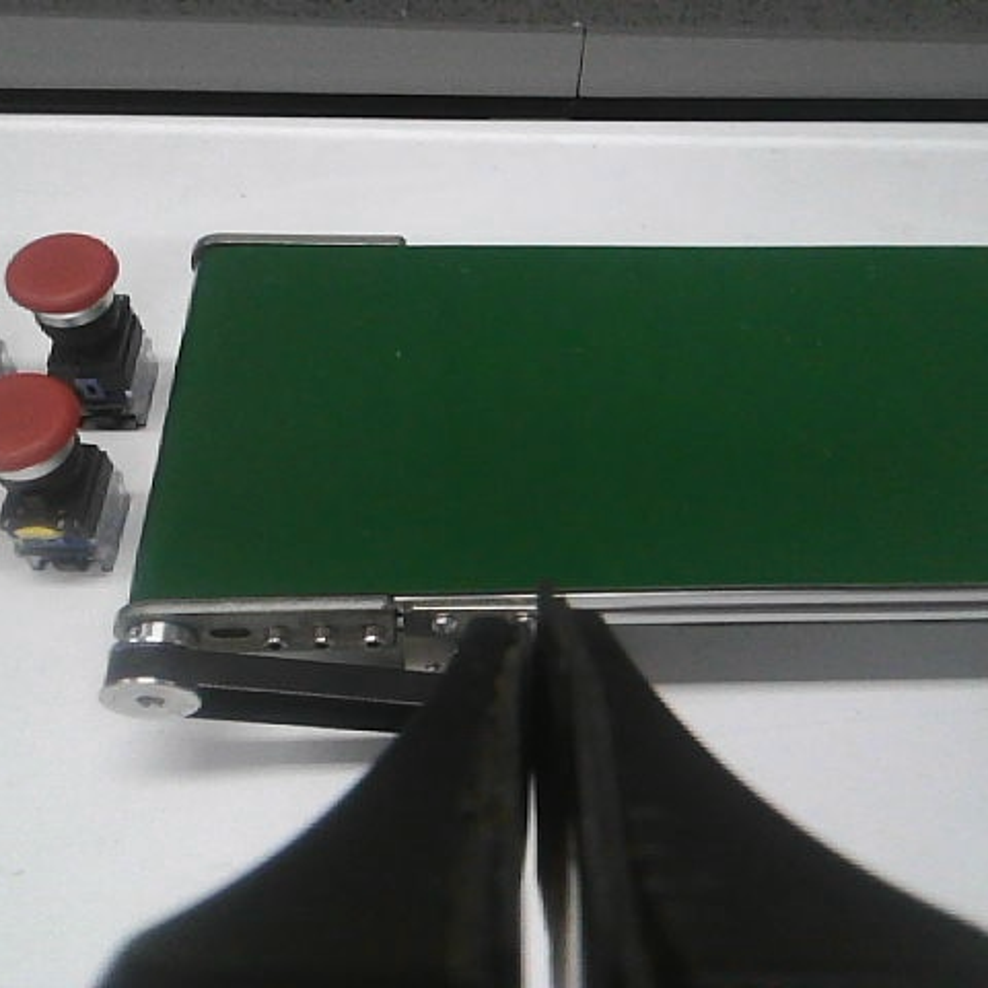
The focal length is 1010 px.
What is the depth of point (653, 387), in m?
0.36
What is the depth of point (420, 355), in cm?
36.1
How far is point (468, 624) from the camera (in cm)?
31.0
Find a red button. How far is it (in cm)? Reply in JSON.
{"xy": [62, 272], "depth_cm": 36.8}
